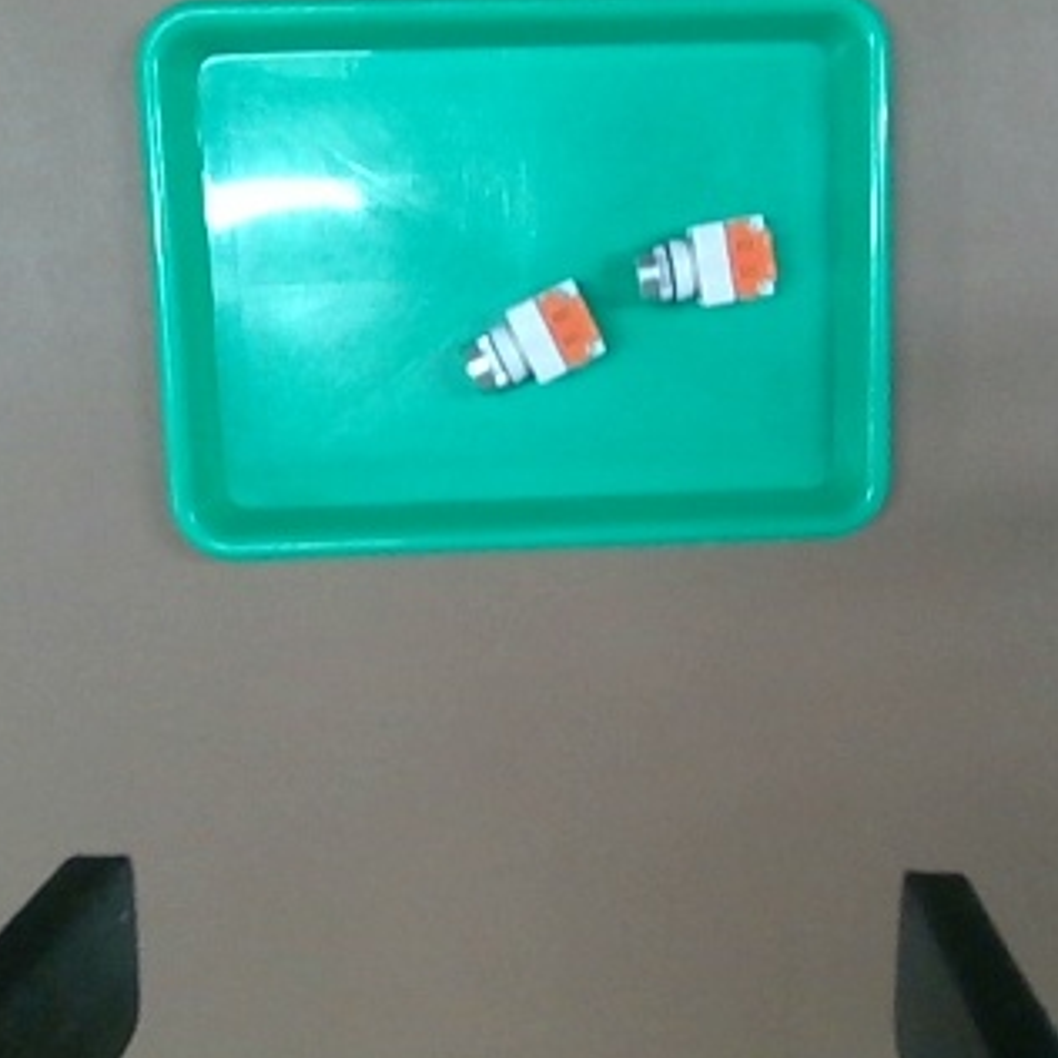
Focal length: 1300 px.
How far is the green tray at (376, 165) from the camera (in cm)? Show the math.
Physical size ~ 33.4 cm
Edges: (160, 281), (886, 263)
Size in pixels = sqrt((886 - 160)**2 + (281 - 263)**2) = 726 px
Depth = focal length * physical size / size in pixels = 1300 * 33.4 / 726 = 59.8 cm
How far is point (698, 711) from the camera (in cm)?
65.0
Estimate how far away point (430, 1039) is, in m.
0.67
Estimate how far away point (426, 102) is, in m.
0.60
